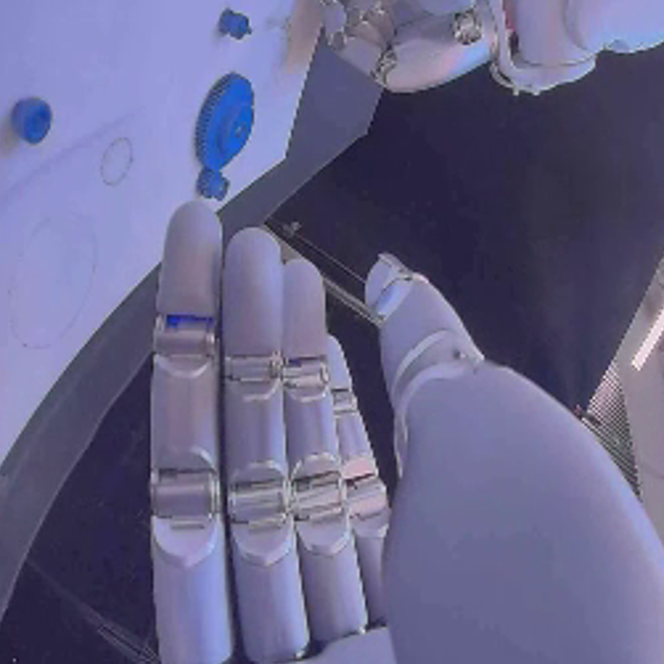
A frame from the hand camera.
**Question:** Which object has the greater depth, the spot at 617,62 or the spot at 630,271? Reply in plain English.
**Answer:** That's the spot at 630,271.

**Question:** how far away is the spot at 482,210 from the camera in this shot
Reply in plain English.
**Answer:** Roughly 106.6 cm.

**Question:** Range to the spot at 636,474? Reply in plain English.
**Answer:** Around 137.2 cm.

